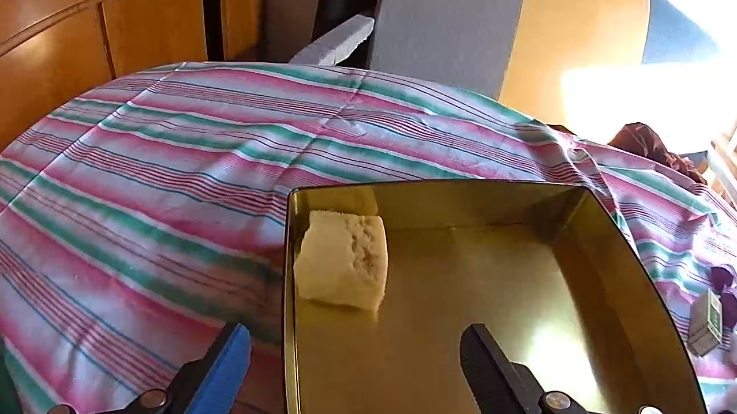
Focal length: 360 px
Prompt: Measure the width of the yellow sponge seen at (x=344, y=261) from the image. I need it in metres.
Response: 0.060

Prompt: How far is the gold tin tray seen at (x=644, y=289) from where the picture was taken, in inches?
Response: 8.3

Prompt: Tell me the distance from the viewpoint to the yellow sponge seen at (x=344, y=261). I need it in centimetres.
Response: 23.1

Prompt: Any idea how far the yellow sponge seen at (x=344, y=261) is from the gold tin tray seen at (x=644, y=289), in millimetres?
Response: 242

